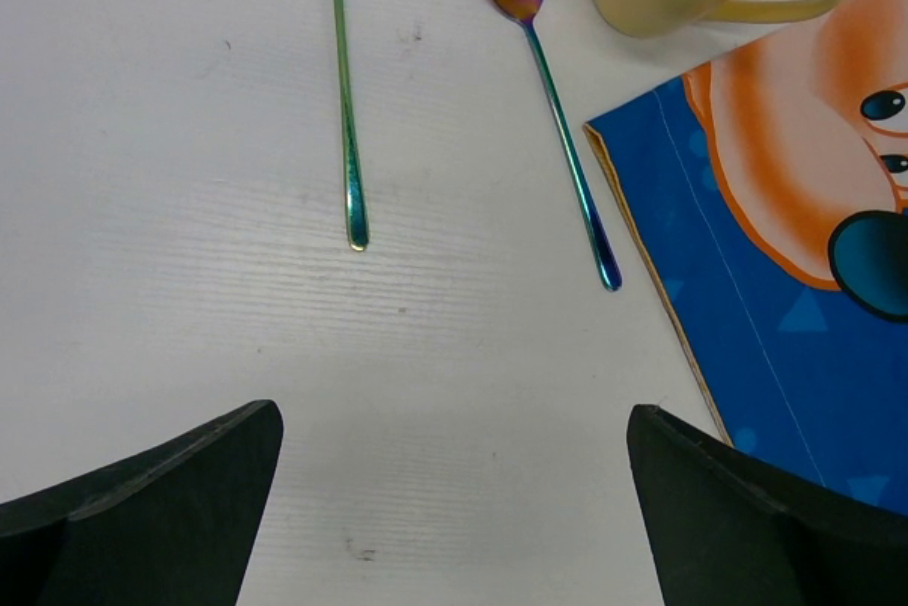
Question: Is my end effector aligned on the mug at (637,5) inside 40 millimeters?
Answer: No.

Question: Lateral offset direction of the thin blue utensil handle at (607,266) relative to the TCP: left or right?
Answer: Right.

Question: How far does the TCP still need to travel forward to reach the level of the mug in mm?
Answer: 244 millimeters.

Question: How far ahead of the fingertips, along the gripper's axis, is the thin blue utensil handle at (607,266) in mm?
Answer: 164 millimeters.

